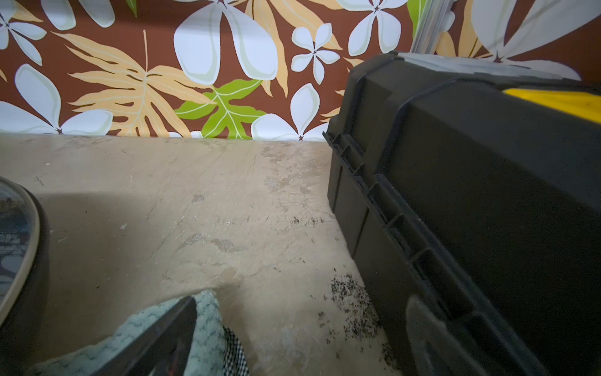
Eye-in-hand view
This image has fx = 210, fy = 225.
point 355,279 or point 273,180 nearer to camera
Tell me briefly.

Point 355,279 is nearer.

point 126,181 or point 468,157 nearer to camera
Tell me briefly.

Point 468,157 is nearer.

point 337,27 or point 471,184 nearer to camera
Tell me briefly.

Point 471,184 is nearer.

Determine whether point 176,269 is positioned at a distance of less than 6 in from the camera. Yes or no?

No

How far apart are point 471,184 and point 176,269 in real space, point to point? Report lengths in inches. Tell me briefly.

9.8 in

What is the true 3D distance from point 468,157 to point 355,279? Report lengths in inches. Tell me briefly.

Approximately 6.4 in.

